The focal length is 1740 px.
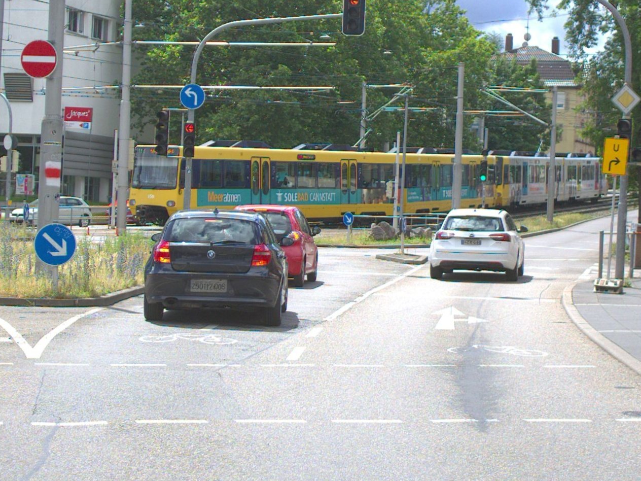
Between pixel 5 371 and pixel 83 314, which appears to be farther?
pixel 83 314

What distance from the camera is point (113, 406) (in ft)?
42.3

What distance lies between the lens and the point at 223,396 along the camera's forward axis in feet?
45.2

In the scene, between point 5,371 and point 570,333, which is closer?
point 5,371

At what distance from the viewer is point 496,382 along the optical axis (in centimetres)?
1538

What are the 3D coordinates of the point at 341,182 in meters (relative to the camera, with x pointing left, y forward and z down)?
(-0.94, 79.47, -2.63)

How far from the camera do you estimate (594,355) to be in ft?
60.7

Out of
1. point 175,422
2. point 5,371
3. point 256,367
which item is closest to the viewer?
point 175,422

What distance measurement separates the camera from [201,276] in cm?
2083

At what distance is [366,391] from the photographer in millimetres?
14375

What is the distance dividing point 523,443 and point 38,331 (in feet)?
30.6

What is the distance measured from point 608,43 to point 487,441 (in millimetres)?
52405

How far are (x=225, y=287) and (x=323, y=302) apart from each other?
610cm

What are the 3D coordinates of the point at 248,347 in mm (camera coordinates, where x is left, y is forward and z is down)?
(750, 18166, 1115)

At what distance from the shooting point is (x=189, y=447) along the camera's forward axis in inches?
426

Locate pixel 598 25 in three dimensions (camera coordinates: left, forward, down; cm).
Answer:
(-961, 6034, -738)

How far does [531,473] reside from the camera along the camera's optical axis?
1021cm

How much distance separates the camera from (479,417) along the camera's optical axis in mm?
12912

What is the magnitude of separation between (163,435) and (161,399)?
2007 millimetres

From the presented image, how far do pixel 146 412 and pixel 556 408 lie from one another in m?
3.21

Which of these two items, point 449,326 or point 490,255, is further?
point 490,255

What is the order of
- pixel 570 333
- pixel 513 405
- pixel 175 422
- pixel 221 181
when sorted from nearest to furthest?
pixel 175 422 < pixel 513 405 < pixel 570 333 < pixel 221 181

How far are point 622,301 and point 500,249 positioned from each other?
24.6 ft
